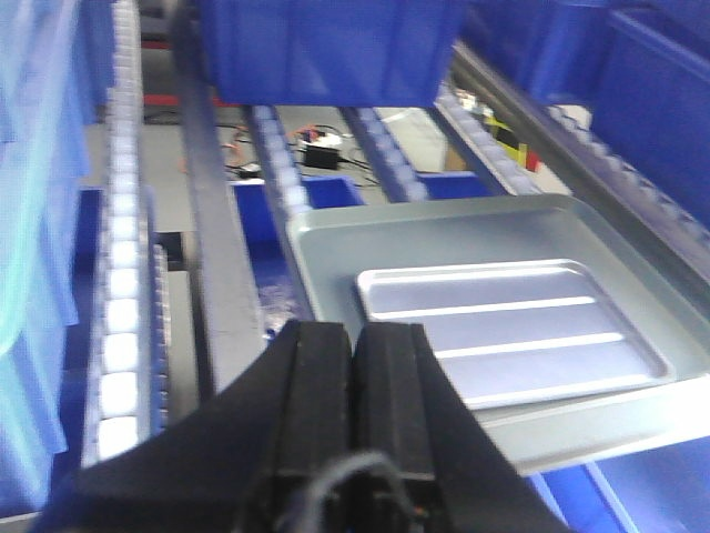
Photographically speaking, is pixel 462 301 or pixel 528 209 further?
pixel 528 209

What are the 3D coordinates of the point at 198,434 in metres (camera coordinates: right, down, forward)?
(-0.018, 0.025, 0.071)

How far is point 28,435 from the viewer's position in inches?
11.85

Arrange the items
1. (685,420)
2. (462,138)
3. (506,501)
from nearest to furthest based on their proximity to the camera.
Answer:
(506,501)
(685,420)
(462,138)

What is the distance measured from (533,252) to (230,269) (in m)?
0.292

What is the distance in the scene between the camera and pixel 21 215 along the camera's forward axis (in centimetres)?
30.9

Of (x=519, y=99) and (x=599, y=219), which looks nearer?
(x=599, y=219)

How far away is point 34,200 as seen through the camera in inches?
13.14

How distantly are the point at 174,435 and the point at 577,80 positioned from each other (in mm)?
828

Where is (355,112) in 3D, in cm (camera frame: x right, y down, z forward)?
(1.9, -17.1, 73.2)

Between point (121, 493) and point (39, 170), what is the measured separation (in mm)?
354

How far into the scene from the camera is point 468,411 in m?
0.087

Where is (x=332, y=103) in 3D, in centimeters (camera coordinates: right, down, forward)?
(-1.2, -18.1, 72.5)

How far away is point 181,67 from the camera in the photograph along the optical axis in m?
0.751

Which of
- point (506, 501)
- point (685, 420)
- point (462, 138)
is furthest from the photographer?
point (462, 138)

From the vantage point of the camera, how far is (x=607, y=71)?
0.727 meters

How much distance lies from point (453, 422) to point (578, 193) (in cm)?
64.2

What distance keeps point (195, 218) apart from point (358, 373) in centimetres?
42.1

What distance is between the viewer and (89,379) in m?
0.386

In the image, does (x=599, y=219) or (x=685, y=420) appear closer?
(x=685, y=420)

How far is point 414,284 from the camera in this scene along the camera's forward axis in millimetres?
485

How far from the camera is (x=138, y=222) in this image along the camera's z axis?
1.635ft

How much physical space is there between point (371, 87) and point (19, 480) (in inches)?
22.69
